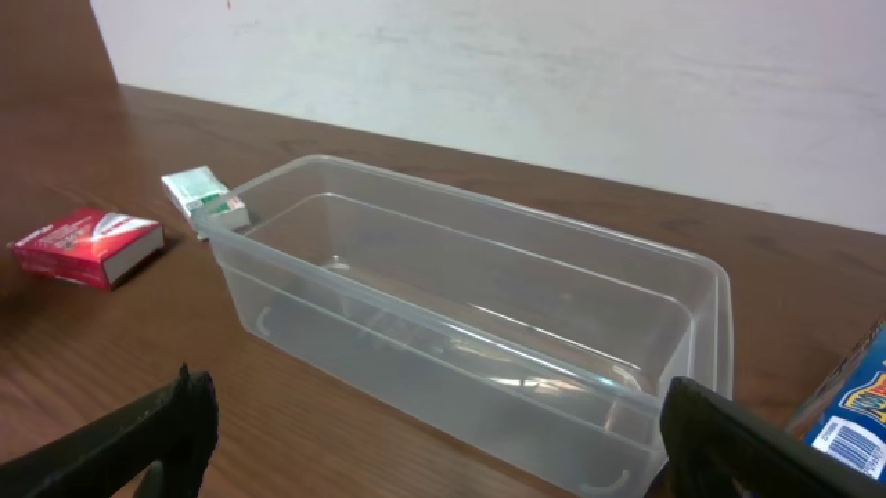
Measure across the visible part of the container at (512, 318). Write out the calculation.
True size ~ 16.0 cm
Edge pixels: (429, 422), (493, 197)
Size in the image = sqrt((493 - 429)**2 + (422 - 197)**2) = 234 px
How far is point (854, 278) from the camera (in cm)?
42.5
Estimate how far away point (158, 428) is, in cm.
7.6
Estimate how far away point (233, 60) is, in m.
0.752
